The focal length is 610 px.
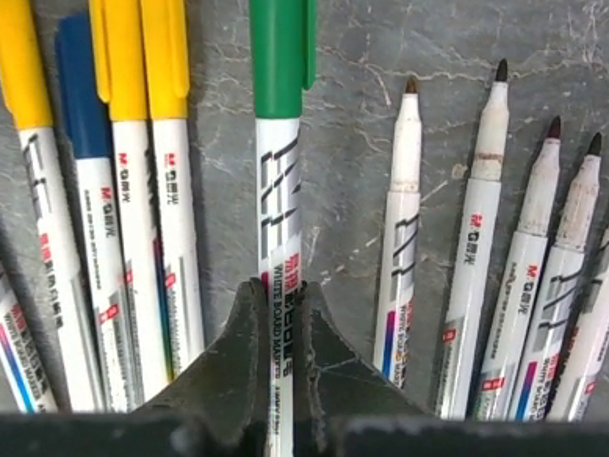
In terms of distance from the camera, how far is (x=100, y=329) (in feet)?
0.612

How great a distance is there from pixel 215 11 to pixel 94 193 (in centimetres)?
6.6

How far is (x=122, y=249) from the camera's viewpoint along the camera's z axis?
187 mm

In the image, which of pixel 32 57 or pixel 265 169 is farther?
pixel 32 57

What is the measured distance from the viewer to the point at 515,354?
0.187 metres

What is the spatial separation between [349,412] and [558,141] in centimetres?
13.7

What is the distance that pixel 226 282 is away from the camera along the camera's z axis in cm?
19.4

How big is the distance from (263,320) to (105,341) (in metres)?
0.089

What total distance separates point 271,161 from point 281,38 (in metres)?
0.026

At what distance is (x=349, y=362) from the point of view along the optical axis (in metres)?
0.095

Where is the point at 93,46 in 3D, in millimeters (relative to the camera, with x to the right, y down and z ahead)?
(-62, -53, 177)

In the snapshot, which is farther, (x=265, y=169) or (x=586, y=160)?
(x=586, y=160)

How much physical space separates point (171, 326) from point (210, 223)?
3.4cm

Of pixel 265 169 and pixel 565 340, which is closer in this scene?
pixel 265 169

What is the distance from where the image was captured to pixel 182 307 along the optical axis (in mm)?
185

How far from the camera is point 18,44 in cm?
17.6

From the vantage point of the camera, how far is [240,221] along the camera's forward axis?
7.54 inches

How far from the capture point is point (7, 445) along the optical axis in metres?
0.033

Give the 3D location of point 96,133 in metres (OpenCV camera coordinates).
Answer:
(-0.062, -0.028, 0.180)

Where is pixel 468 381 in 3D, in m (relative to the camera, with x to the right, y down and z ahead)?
(0.051, 0.047, 0.189)

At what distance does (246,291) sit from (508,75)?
0.105 m
